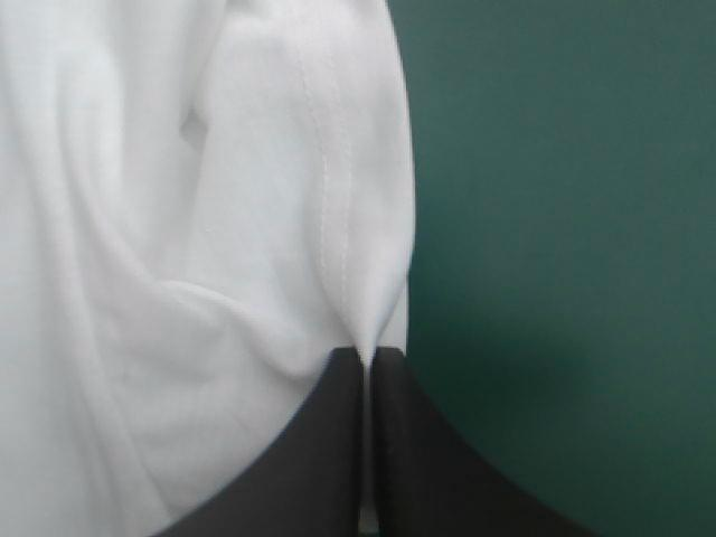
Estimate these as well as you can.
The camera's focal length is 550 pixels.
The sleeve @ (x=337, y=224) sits 14 cm from the camera.
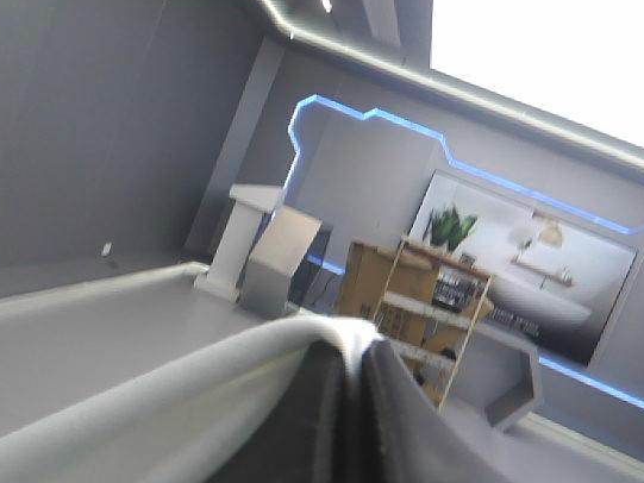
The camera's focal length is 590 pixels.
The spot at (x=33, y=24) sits 328 cm from the camera.
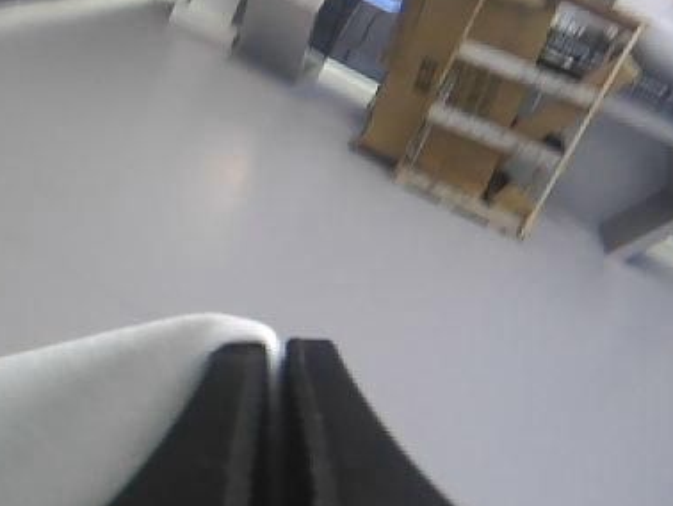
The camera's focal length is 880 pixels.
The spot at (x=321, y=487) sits 8 cm from the camera.
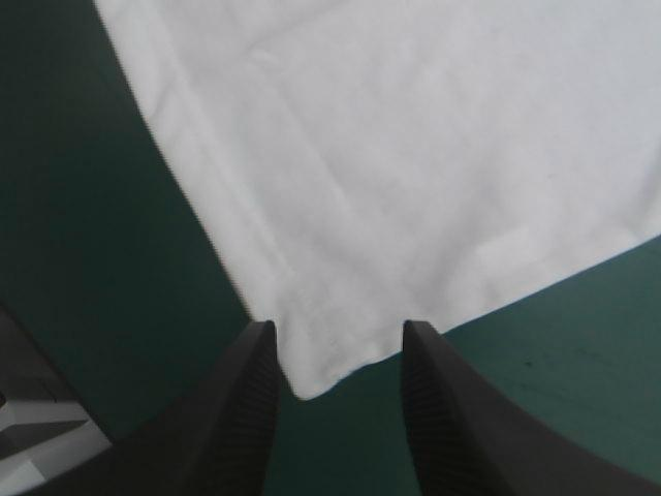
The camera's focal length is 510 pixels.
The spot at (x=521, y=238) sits 19 cm from the camera.
